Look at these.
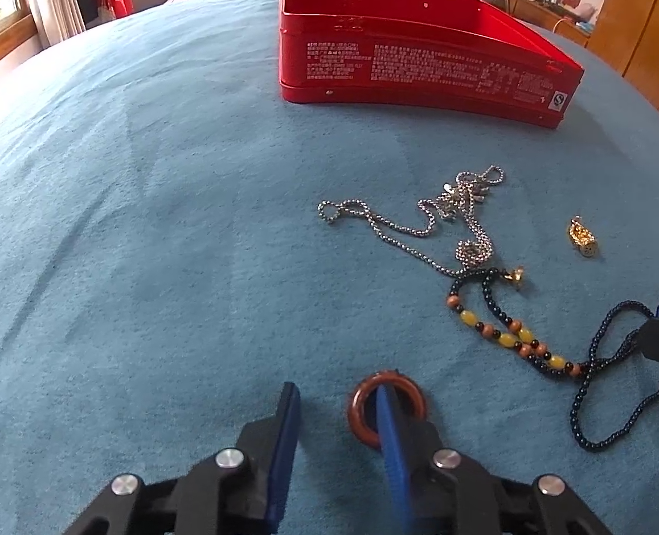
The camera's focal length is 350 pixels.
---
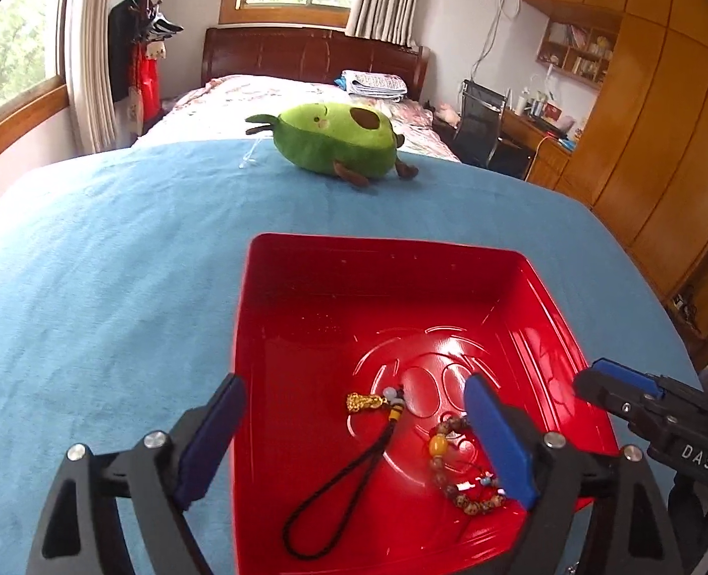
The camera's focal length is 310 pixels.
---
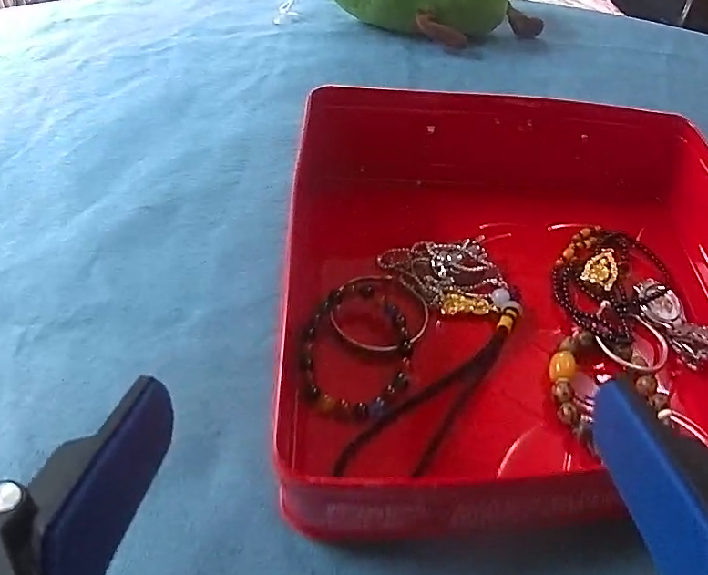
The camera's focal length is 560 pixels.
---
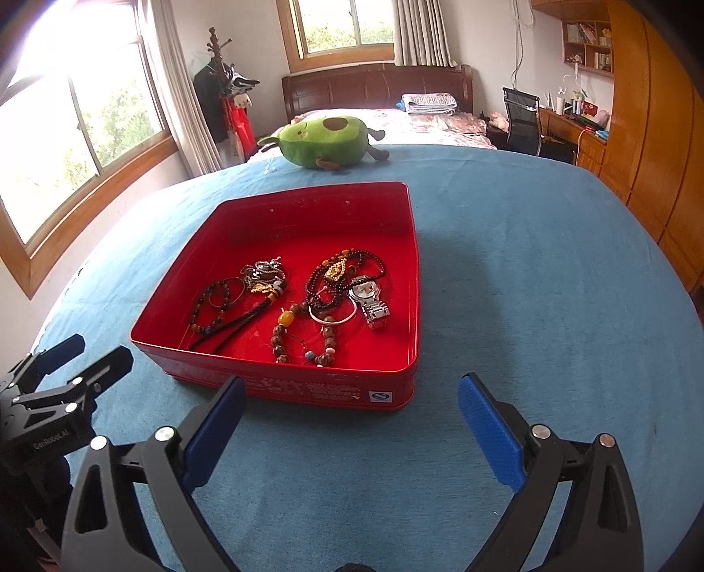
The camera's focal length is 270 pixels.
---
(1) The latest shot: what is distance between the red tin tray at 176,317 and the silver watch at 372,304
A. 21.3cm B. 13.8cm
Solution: A
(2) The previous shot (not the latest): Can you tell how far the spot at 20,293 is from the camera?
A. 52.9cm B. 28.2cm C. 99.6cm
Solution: B
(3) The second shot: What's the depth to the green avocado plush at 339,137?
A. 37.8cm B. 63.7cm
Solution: A
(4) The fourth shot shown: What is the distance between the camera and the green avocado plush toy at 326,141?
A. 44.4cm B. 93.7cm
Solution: A
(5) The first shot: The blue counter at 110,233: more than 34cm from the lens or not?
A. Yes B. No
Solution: B
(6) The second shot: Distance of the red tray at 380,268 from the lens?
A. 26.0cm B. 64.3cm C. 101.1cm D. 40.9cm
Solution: A
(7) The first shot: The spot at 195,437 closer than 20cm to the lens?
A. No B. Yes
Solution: B
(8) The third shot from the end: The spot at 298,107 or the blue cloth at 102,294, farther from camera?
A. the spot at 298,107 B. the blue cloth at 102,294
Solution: A
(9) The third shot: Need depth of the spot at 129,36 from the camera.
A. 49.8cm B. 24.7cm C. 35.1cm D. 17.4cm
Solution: A
